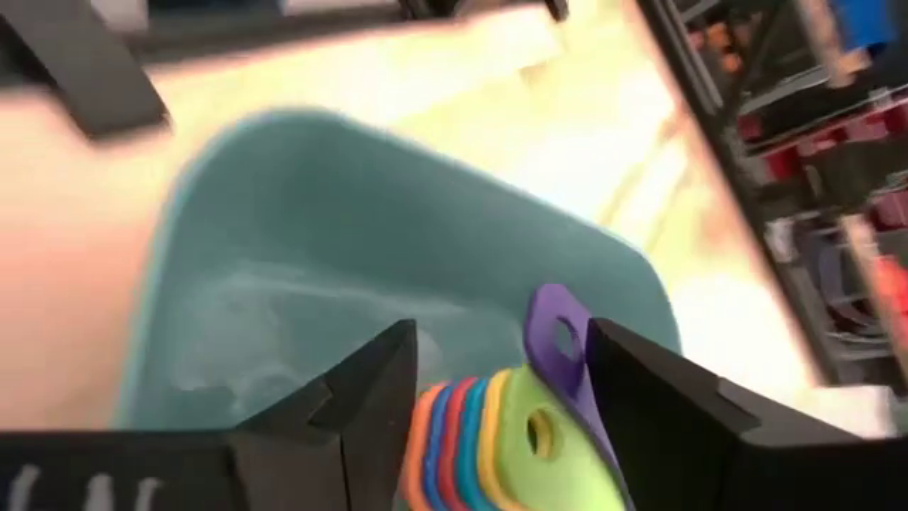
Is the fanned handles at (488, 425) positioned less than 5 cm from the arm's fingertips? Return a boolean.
true
